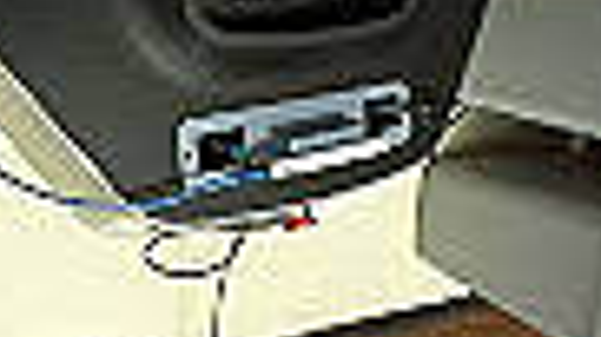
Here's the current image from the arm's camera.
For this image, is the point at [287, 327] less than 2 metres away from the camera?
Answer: yep
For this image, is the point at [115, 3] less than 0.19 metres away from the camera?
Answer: nope
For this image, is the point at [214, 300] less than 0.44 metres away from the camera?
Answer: nope
